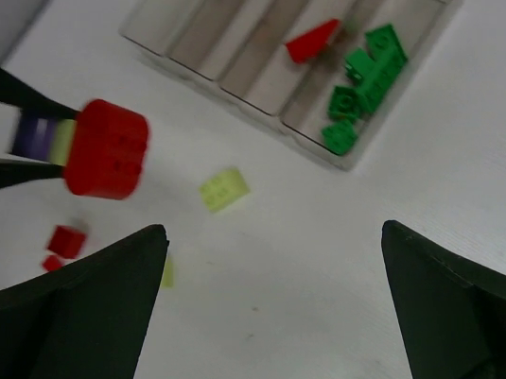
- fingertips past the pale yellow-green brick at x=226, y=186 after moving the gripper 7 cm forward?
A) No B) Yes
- A
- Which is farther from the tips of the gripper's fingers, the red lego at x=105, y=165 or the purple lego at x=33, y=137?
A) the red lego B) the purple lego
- B
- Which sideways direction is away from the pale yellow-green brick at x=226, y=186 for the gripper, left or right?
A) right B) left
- A
